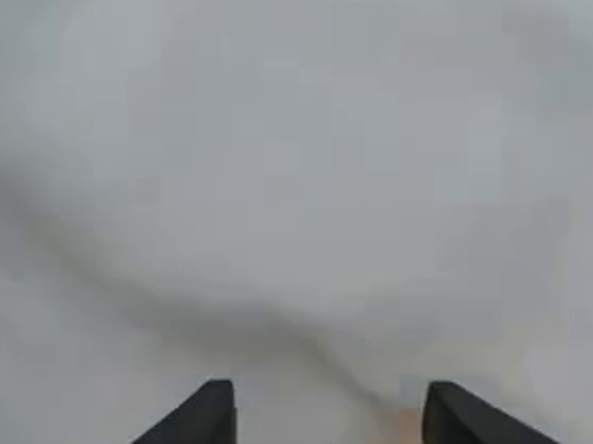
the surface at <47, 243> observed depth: 23.1 centimeters
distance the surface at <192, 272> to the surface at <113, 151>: 4.9 centimeters
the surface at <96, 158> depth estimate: 23.6 centimeters
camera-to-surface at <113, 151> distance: 23.7 centimeters
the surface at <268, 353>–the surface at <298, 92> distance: 9.1 centimeters
